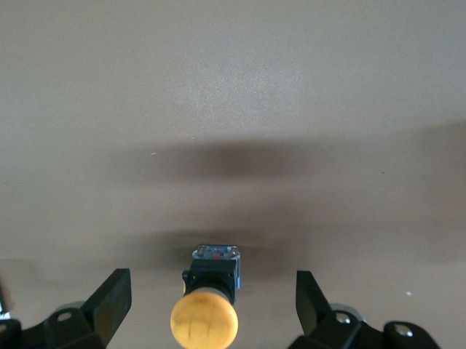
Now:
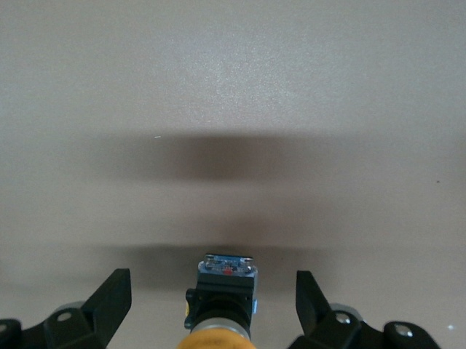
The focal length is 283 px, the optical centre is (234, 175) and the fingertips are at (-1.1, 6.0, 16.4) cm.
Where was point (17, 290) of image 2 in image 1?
[51, 285]
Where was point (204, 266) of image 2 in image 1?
[198, 254]
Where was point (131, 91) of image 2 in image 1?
[137, 111]
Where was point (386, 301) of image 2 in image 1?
[354, 274]
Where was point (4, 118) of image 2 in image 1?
[28, 140]
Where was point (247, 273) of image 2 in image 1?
[232, 257]
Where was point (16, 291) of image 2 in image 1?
[50, 286]
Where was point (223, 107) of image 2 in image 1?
[217, 120]
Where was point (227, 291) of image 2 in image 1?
[215, 271]
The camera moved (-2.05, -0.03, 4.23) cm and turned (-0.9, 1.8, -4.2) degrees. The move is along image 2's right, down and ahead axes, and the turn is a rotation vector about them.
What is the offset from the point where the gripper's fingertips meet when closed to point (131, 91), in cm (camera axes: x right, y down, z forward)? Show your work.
In image 1: (137, 111)
Lens distortion: small
Without the rotation = (137, 111) rotated by (0.9, -1.8, 4.2) degrees = (132, 98)
Parallax in y = 98 - 91 = 7 px, too small to triangulate
Depth by eye ~ 17.0 cm
Right of the camera = (x - centre x) * depth / focal length = (131 - 234) * 17.0 / 283 = -6.2 cm
Down from the camera = (y - centre y) * depth / focal length = (91 - 175) * 17.0 / 283 = -5.0 cm
Offset = (right, down, depth) - fingertips = (-6.2, -5.0, 17.0) - (-1.1, 6.0, 16.4) = (-5.1, -11.0, 0.6) cm
Would closing now pinch that exact spot? no
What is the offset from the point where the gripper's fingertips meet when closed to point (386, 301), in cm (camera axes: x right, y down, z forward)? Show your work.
In image 1: (354, 274)
Lens distortion: small
Without the rotation = (354, 274) rotated by (0.9, -1.8, 4.2) degrees = (336, 276)
Parallax in x = 336 - 386 = -50 px
Pixels from centre = 336 - 234 = 102 px
Depth = (focal length * move right - pixels from centre * move ahead) / parallax = (283 * (-2.05) - 102 * 4.23) / (-50) = (-580.15 - 431.46) / (-50) = -1011.61 / (-50) = 20.2 cm
Right of the camera ~ 11.0 cm
Down from the camera ~ 9.1 cm
Offset = (right, down, depth) - fingertips = (11.0, 9.1, 20.2) - (-1.1, 6.0, 16.4) = (12.1, 3.1, 3.8) cm
Would closing now pinch that exact spot? no
